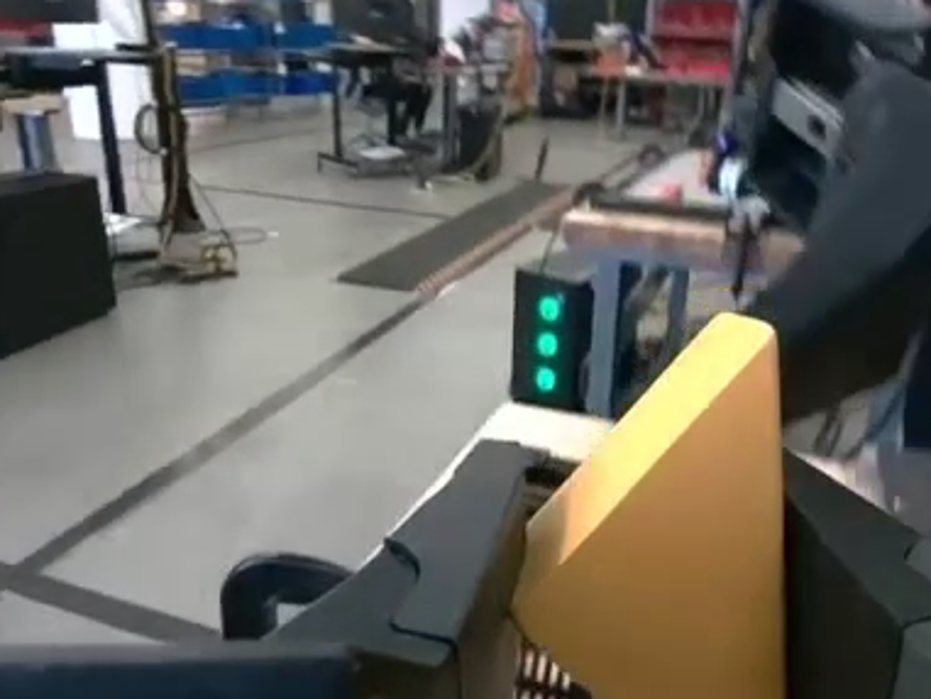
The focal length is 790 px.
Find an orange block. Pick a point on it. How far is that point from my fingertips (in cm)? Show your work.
Where the fingertips would meet: pixel (631, 485), depth ≈ 11.0 cm
Orange block: pixel (646, 597), depth ≈ 8.3 cm
Forward = object depth - fingertip depth = 8.3 - 11.0 = -2.7 cm
Right of the fingertips ≈ -0.1 cm
Down from the fingertips ≈ 0.7 cm
Straight-line distance = √(forward² + right² + down²) = √((-2.7)² + (-0.1)² + 0.7²) = 2.8 cm
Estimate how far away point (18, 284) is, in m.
2.801
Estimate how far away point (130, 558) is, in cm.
181.0
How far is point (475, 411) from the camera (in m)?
2.542
